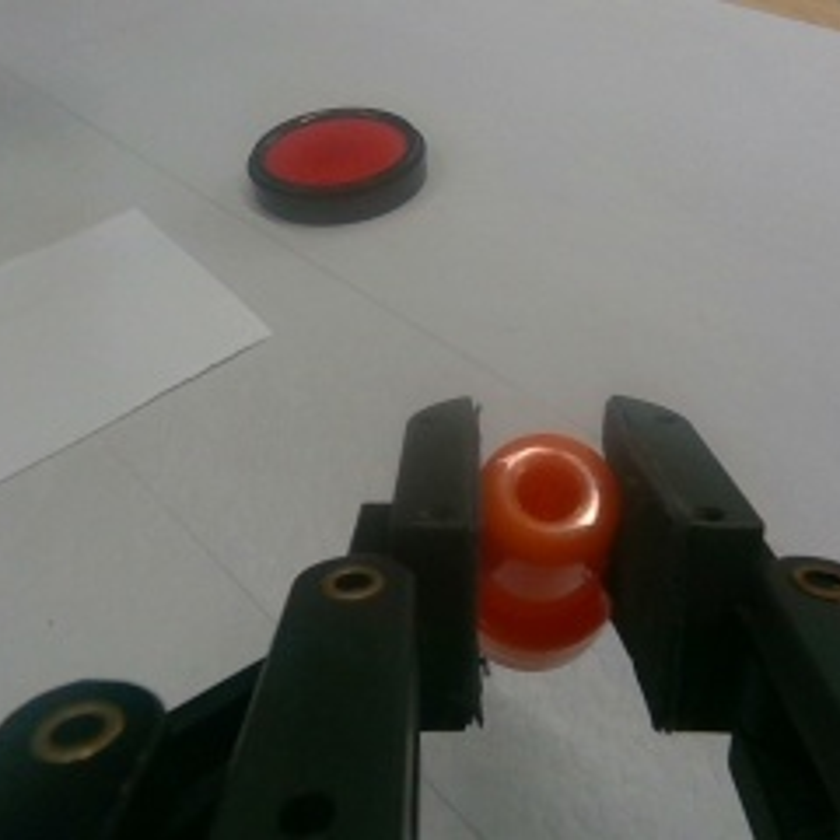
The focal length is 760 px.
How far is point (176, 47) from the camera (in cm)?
40.7
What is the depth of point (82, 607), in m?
0.177
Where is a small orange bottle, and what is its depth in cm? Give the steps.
Position in the image: (551, 495)
Endpoints: (544, 667), (553, 436)
Size in pixels = √((553 − 544)² + (667 − 436)²) = 231 px
Actual size ≈ 3.0 cm
Depth = focal length × actual size / size in pixels = 760 × 3.0 / 231 = 9.9 cm
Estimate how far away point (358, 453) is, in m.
0.205
